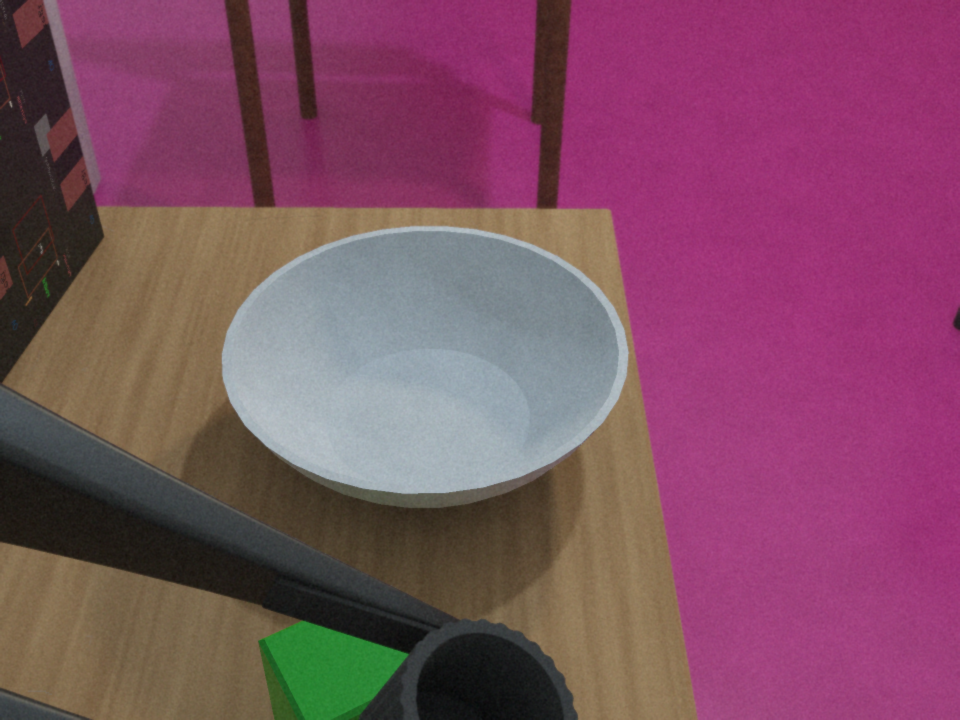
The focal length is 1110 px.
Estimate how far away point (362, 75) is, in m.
1.943
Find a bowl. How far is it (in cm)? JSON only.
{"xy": [425, 364], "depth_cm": 40.7}
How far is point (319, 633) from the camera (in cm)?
27.8
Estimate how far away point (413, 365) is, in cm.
40.7
